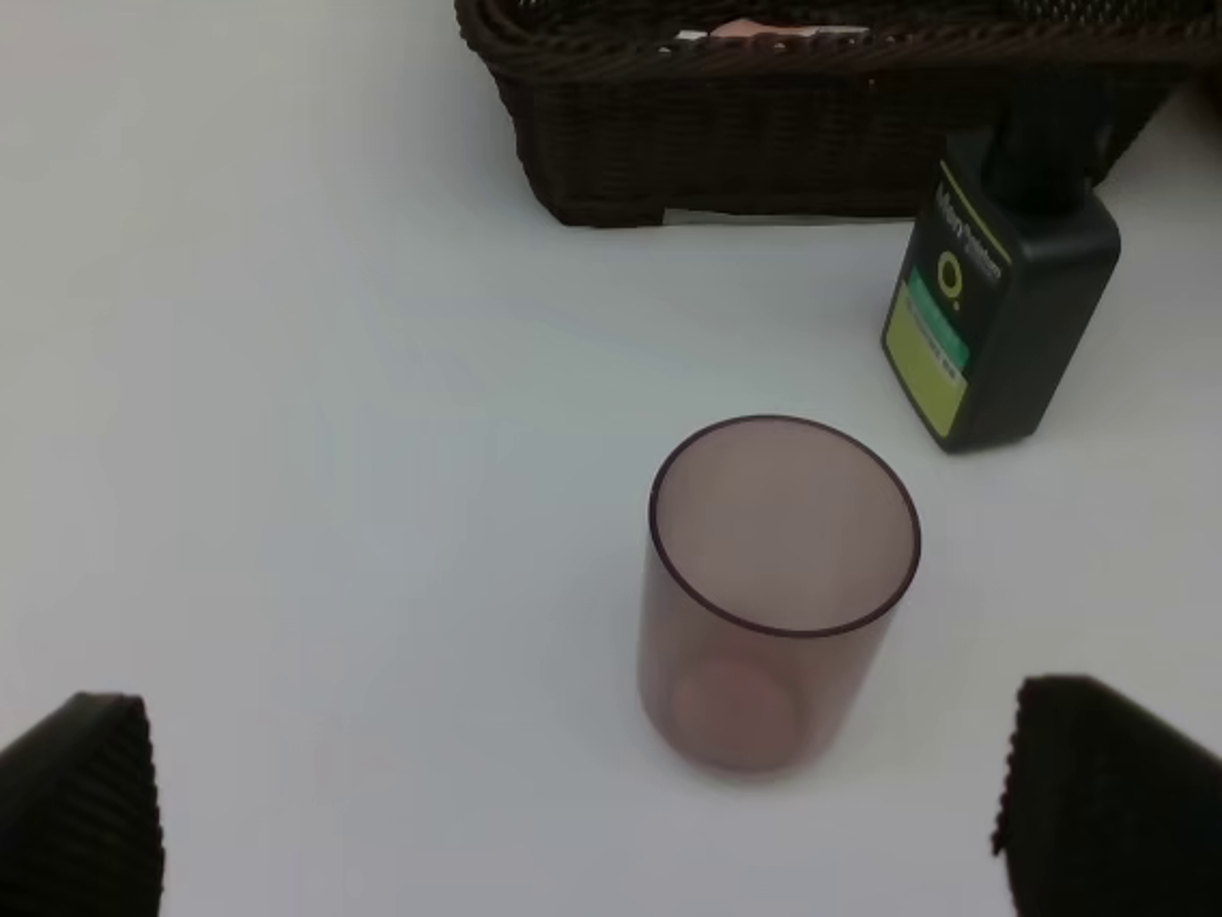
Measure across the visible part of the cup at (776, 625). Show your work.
Physical size ≈ 10.3 cm
Edge pixels: (766, 776), (792, 417)
Size in the image = √((792 - 766)² + (776 - 417)²) = 360 px
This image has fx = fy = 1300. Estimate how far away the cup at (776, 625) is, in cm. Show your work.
Depth = focal length × physical size / size in the image = 1300 × 10.3 / 360 = 37.2 cm
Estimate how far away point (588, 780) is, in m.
0.378
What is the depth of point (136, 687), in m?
0.394
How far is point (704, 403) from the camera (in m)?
0.476
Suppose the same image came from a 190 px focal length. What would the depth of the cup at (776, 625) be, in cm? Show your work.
Depth = focal length × physical size / size in the image = 190 × 10.3 / 360 = 5.4 cm
